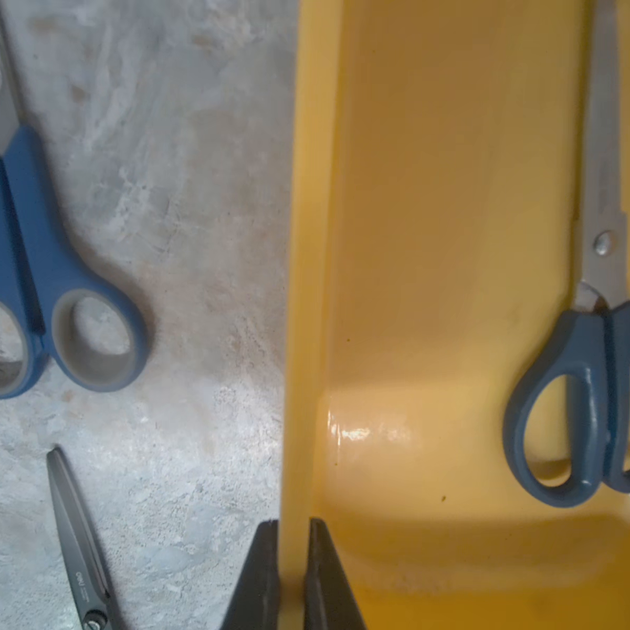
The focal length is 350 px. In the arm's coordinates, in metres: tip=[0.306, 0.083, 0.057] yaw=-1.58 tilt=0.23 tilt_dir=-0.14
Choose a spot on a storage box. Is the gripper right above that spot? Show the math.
Storage box: at (428, 246)
Where the gripper would land: (296, 525)
Gap right in the image ≈ 0.046 m
Gap up in the image ≈ 0.067 m
Image right, in the arm's axes = (cos(yaw), sin(yaw)) = (cos(-1.58), sin(-1.58)) = (-0.009, -1.000)
Image up, in the arm's axes = (-sin(yaw), cos(yaw)) = (1.000, -0.009)
Move = gap right × image right + gap up × image up = 0.046 × (-0.009, -1.000) + 0.067 × (1.000, -0.009) = (0.067, -0.047) m
Goal = tip + move = (0.306, 0.083) + (0.067, -0.047) = (0.373, 0.036) m
Length of the move = √(0.067² + (-0.047)²) = 0.082 m
Lined up (within 0.02 m)? 0.082 ≥ 0.02, so no
